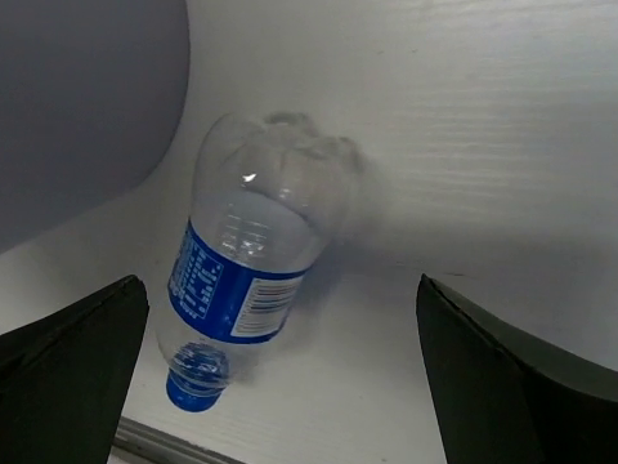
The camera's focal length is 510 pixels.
Q1. The blue-label bottle near 242,262 and the surface at 561,57: distance (cm)?
A1. 13.2

Q2. how far the surface at 76,224 from the surface at 572,397
Measure in cm.
A2. 30.5

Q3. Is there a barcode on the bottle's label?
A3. Yes, a barcode is printed on the label.

Q4. What's the distance between the surface at 565,184 and the surface at 110,141 (cm)?
A4. 18.1

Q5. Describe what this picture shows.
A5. A clear plastic bottle with a blue label and blue cap lies on a pale surface between two dark gripper fingers, with a large grey object at the upper left.

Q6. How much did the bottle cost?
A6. The photo doesn't show what the bottle cost, so I can't tell.

